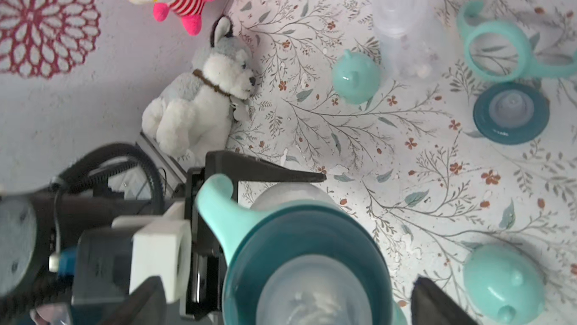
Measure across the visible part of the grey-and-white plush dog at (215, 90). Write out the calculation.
Real span ≈ 22.0 cm
Opposite edges: (165, 152), (249, 49)
Span in the image = √((249 − 165)² + (152 − 49)²) = 133 px
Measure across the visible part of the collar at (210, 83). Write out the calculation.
Real span ≈ 7.1 cm
Opposite edges: (193, 70), (226, 96)
Span in the image = √((226 − 193)² + (96 − 70)²) = 42 px
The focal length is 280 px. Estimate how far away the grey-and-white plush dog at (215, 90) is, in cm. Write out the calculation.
Distance from the camera = focal length × real span / span in the image = 280 × 22.0 / 133 = 46.3 cm
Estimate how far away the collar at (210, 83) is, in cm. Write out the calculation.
Distance from the camera = focal length × real span / span in the image = 280 × 7.1 / 42 = 47.3 cm
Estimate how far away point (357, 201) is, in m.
0.402
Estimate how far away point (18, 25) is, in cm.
47.9
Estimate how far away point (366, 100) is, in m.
0.421
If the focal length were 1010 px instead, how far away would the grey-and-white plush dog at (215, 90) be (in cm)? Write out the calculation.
Distance from the camera = focal length × real span / span in the image = 1010 × 22.0 / 133 = 167.1 cm
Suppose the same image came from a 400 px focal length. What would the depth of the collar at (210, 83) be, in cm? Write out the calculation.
Distance from the camera = focal length × real span / span in the image = 400 × 7.1 / 42 = 67.6 cm
